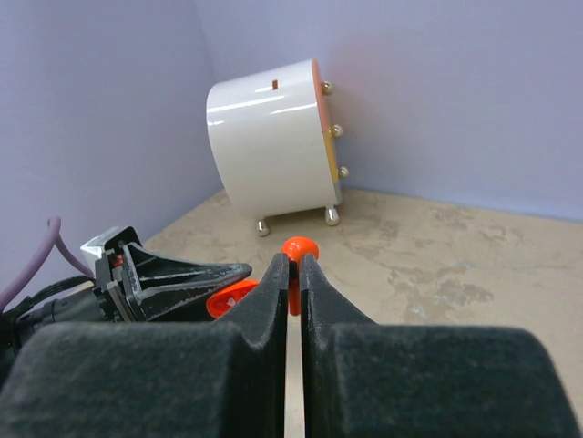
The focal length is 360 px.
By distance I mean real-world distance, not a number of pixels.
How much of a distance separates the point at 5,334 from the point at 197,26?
0.719 metres

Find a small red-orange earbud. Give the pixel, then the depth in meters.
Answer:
[298, 248], 0.151 meters

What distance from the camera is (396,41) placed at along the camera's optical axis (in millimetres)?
541

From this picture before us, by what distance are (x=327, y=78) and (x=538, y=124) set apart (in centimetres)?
34.7

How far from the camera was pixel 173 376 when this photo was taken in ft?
0.103

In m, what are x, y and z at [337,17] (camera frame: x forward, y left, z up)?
(0.577, -0.065, 0.335)

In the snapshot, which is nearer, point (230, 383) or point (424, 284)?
point (230, 383)

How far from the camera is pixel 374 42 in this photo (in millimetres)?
562

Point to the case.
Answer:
(230, 297)

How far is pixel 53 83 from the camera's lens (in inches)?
22.84

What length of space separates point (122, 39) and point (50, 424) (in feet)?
2.539

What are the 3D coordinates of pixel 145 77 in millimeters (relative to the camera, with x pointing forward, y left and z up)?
(693, 297, 286)

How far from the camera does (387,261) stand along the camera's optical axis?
0.515 metres

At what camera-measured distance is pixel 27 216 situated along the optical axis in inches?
23.04

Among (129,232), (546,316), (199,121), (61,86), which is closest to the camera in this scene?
(129,232)

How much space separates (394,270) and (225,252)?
0.289 meters

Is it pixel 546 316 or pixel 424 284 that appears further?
pixel 424 284

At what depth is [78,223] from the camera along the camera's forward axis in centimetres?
64.7

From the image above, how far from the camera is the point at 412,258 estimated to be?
50.8 cm
